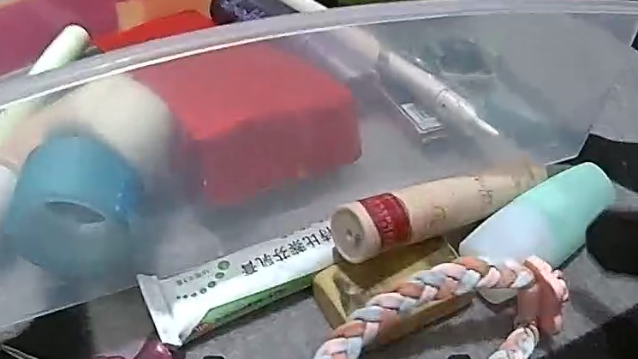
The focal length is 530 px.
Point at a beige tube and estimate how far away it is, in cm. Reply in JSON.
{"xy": [392, 219], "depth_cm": 13.0}
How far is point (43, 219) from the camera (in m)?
0.109
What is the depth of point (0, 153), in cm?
9.0
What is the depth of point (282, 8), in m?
0.209
